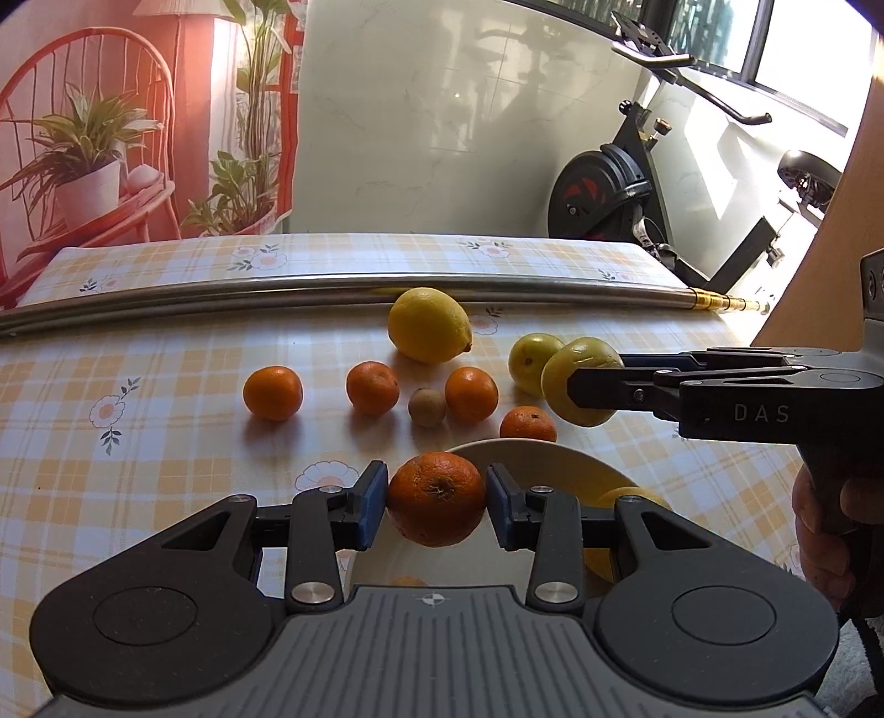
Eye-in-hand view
(1) Discarding the one that sits higher in the picture, which of the lemon or the mandarin at (435, 497) is kept?
Solution: The mandarin.
(2) If an editor dragged the two together until they overlapped, respecting occlusion by depth, which of the mandarin at (435, 497) or the small brown fruit at (426, 407) would stay fully visible?
Solution: The mandarin.
